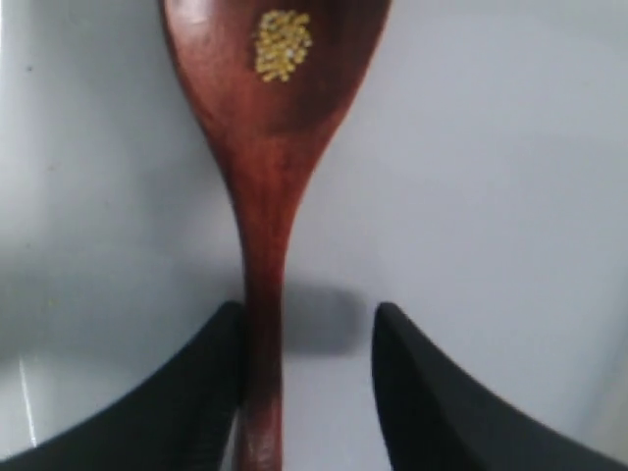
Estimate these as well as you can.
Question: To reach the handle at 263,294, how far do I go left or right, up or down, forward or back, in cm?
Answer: 1.0 centimetres to the left, 2.0 centimetres up and 1.2 centimetres back.

